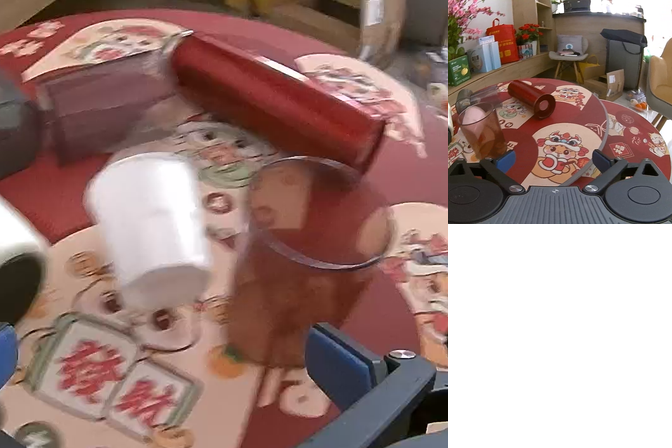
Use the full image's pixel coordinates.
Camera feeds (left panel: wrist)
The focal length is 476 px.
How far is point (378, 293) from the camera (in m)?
0.274
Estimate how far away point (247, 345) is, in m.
0.232
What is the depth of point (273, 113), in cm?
34.4
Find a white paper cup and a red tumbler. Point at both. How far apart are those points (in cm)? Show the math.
White paper cup: at (151, 224), depth ≈ 23.5 cm
Red tumbler: at (275, 100), depth ≈ 34.1 cm
Difference in the image plane ≈ 12.8 cm
Depth difference = 34.1 − 23.5 = 10.6 cm
Total distance = √(difference in the image plane² + depth difference²) = √(12.8² + 10.6²) = 16.6 cm
